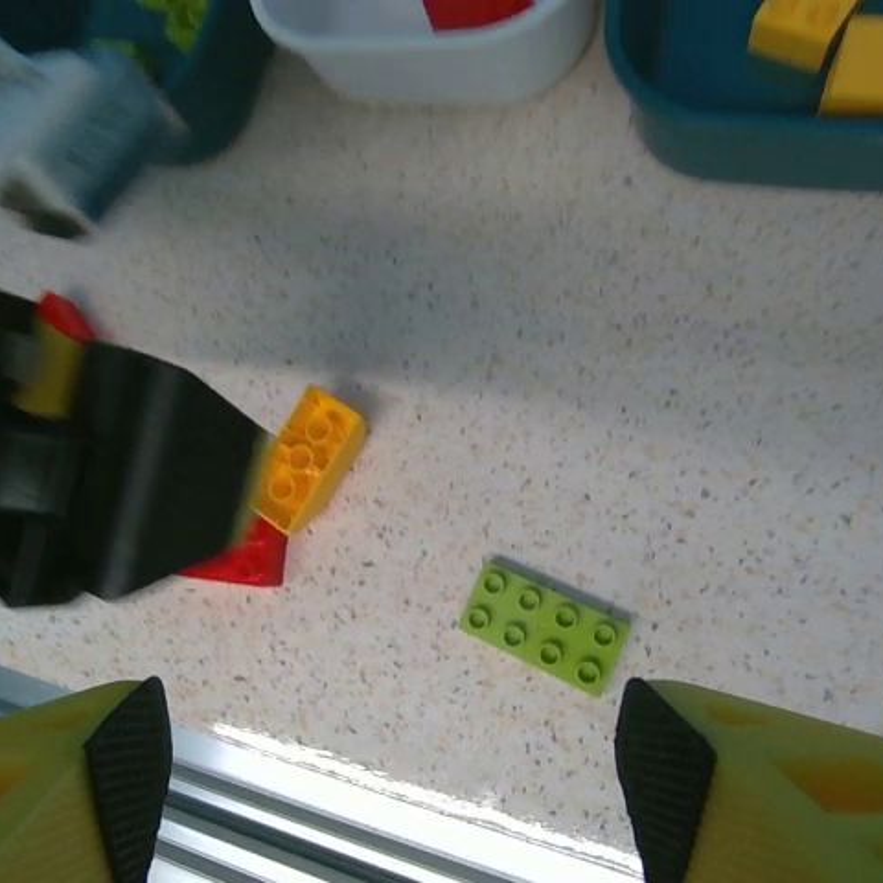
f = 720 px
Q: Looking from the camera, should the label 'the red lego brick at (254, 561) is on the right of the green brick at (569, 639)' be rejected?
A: yes
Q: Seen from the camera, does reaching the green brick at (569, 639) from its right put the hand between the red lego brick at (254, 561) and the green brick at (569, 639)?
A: no
